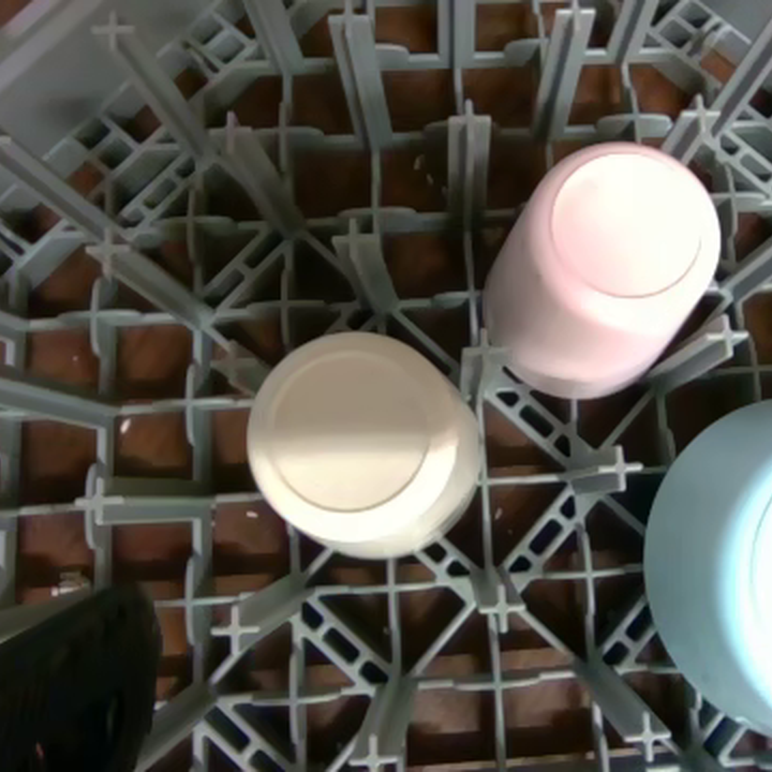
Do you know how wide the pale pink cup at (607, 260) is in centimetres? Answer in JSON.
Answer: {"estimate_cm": 5.7}
